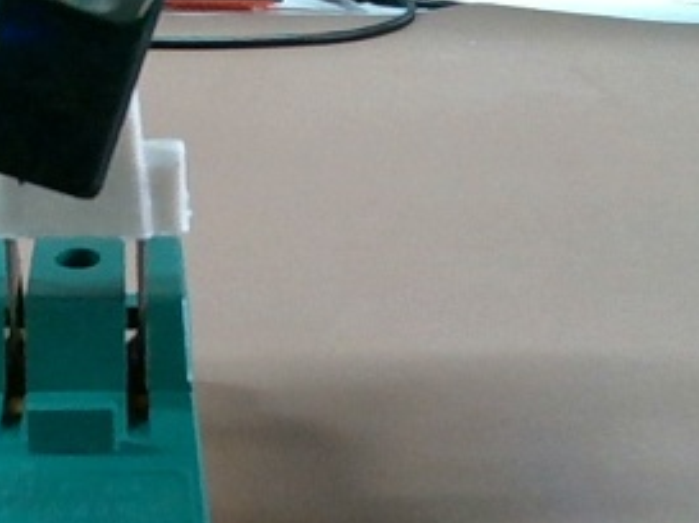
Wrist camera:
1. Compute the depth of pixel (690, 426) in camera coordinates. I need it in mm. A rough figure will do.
approximately 244 mm
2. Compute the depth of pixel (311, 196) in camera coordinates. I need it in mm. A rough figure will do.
approximately 353 mm
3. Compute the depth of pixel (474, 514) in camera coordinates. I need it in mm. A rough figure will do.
approximately 206 mm
